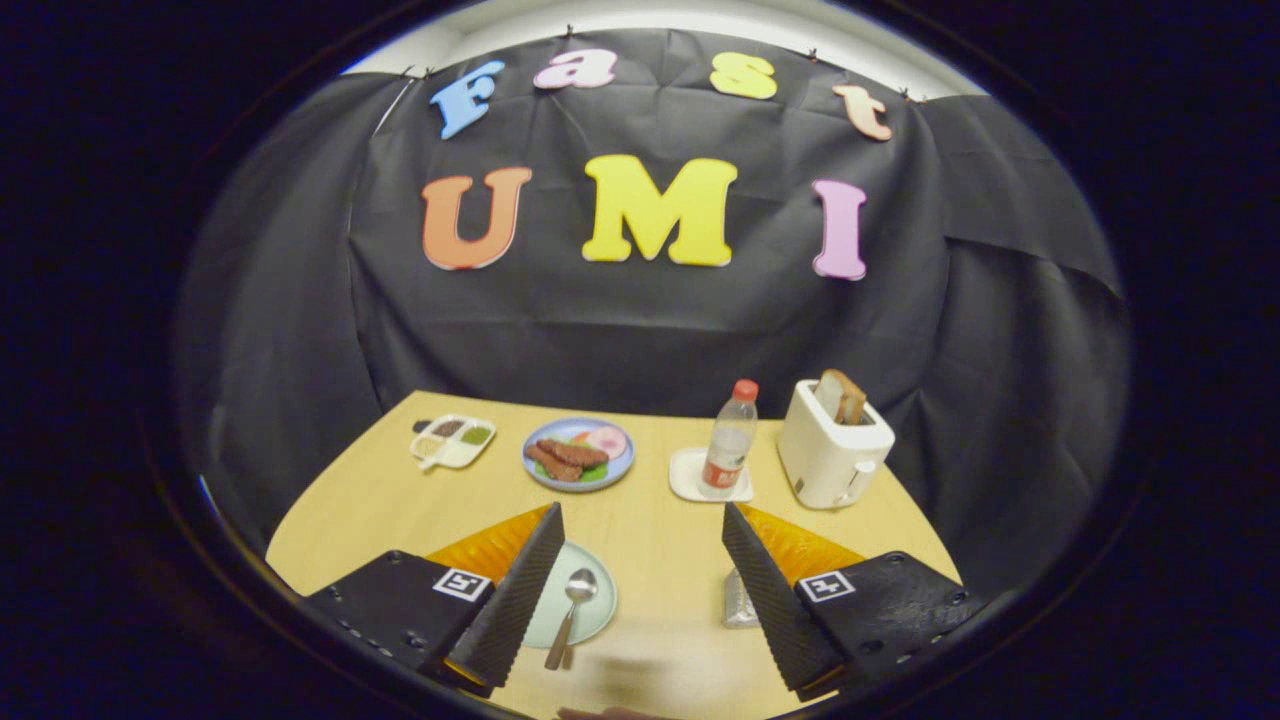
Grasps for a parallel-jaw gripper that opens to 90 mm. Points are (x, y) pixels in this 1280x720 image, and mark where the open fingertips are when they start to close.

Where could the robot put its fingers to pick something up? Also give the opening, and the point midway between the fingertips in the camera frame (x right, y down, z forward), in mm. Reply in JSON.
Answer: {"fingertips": [[714, 402], [768, 407]], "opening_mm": 71, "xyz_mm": [118, 53, 397]}

